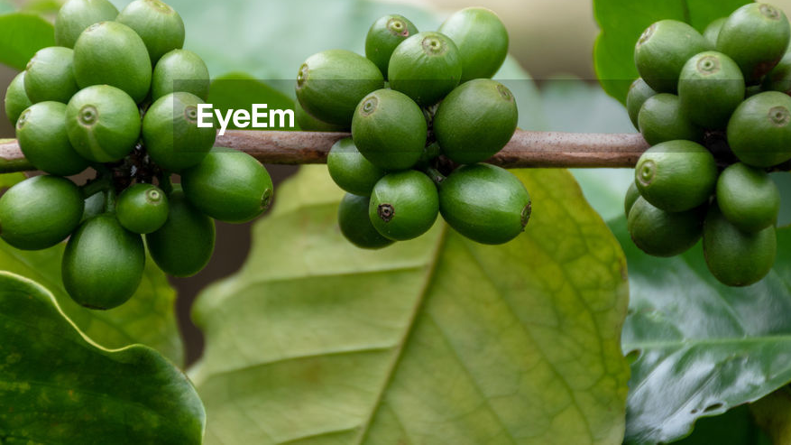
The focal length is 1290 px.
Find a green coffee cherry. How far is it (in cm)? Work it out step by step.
Location: (103, 264)
Edge pixels: (93, 308), (112, 215)
Size in pixels = √((112 - 93)² + (308 - 215)²) = 95 px
Physical size ≈ 1.4 cm
Distance = focal length × physical size / size in pixels = 1290 × 1.4 / 95 = 19.0 cm
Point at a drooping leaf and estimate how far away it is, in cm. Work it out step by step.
Location: (417, 330)
Edge pixels: (209, 341), (621, 317)
Size in pixels = √((621 - 209)² + (341 - 317)²) = 413 px
Physical size ≈ 7.8 cm
Distance = focal length × physical size / size in pixels = 1290 × 7.8 / 413 = 24.4 cm
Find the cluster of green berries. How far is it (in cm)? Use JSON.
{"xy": [128, 151], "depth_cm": 19.5}
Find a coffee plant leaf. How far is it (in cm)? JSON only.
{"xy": [16, 366], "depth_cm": 20.8}
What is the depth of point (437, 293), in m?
0.25
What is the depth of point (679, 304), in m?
0.25
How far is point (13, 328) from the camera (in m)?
0.21
